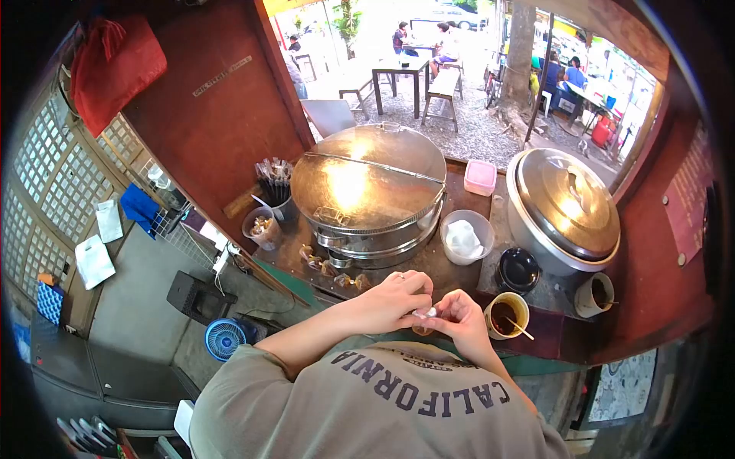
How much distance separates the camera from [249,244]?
702mm

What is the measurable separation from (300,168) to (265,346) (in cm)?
45.9

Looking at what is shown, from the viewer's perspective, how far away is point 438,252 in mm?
649

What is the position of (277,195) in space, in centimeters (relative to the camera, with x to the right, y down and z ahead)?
(-28.7, -15.0, 72.3)

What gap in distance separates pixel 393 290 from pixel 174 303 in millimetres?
1768

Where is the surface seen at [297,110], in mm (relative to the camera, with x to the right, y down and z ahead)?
(-245, -474, 738)

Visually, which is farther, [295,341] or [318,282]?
[318,282]

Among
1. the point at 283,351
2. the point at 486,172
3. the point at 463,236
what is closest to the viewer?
the point at 283,351

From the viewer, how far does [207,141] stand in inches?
19.21

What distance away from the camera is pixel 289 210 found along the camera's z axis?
77.3 centimetres

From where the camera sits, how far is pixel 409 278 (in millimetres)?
348

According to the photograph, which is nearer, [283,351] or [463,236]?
[283,351]

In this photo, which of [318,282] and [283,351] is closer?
[283,351]

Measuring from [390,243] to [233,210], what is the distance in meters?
0.48

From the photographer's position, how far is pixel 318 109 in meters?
0.73

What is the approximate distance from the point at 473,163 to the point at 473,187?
11.2 cm

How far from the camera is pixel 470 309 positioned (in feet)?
1.09

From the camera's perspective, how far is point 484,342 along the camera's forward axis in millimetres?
313

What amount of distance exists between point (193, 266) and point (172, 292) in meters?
0.29

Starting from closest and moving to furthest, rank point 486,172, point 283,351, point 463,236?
point 283,351
point 463,236
point 486,172

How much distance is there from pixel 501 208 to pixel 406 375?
2.086 feet

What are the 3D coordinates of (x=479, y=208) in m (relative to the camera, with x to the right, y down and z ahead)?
(0.364, -0.103, 0.684)

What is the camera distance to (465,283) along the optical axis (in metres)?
0.59
